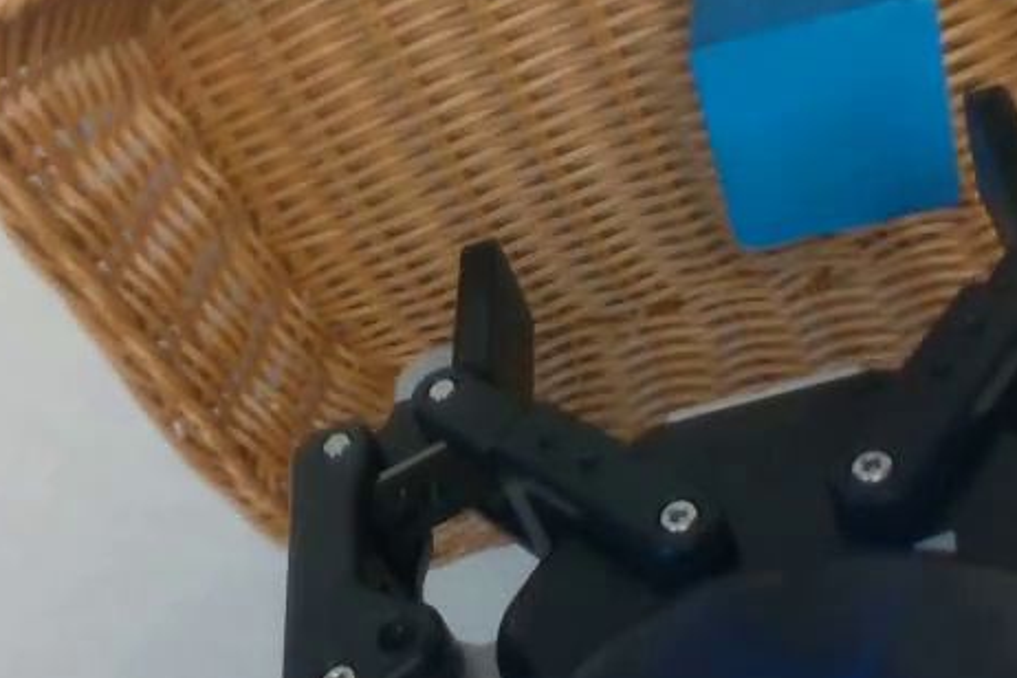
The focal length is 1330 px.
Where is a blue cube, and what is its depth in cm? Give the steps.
Pixel: (817, 34)
Edge pixels: (703, 112), (940, 60)
Size in pixels = sqrt((940 - 703)^2 + (112 - 60)^2) = 243 px
Real size: about 4.9 cm
Distance from the camera = focal length * real size / size in pixels = 1330 * 4.9 / 243 = 26.8 cm
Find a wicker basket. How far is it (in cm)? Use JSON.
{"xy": [302, 62], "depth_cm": 34.3}
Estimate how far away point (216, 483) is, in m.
0.37
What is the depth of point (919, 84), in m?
0.28
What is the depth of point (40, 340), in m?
0.42
